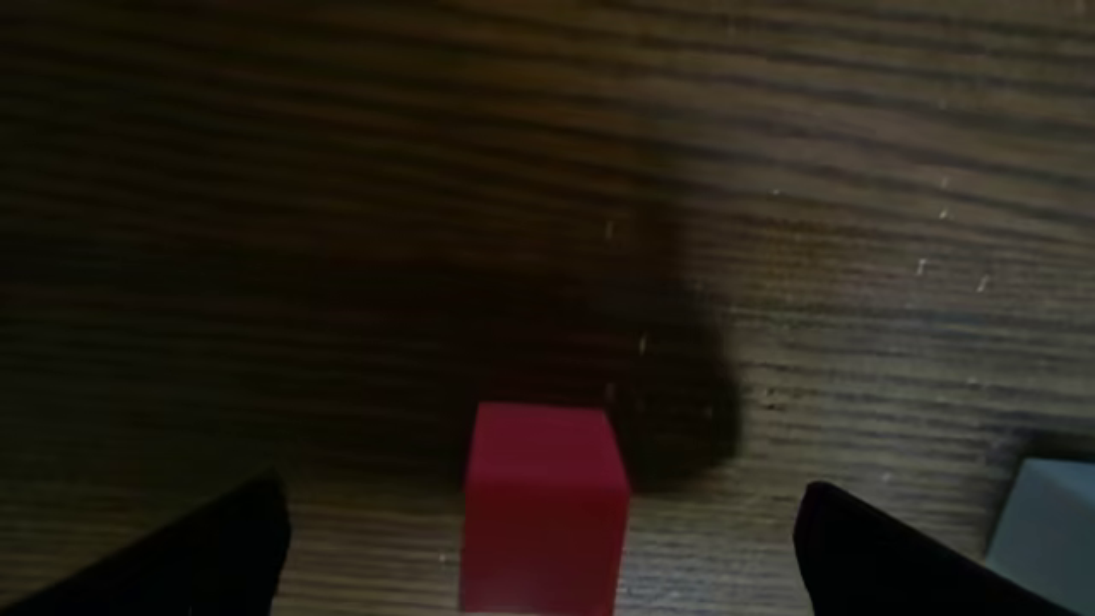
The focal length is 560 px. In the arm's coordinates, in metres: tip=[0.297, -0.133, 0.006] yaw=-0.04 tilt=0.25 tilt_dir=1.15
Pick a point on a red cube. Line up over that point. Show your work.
Red cube: pixel (544, 507)
Where the gripper would land: (536, 514)
Error right in the picture ≈ 0.001 m
Error up in the picture ≈ 0.008 m
Picture right, in the arm's axes = (cos(yaw), sin(yaw)) = (cos(-0.04), sin(-0.04)) = (0.999, -0.040)
Picture up, in the arm's axes = (-sin(yaw), cos(yaw)) = (0.040, 0.999)
Move = error right × picture right + error up × picture up = 0.001 × (0.999, -0.040) + 0.008 × (0.040, 0.999) = (0.001, 0.008) m
Target = tip + move = (0.297, -0.133) + (0.001, 0.008) = (0.298, -0.125) m
Length of the move = √(0.001² + 0.008²) = 0.008 m
Lined up before the move (within 0.02 m)? 0.008 < 0.02, so yes
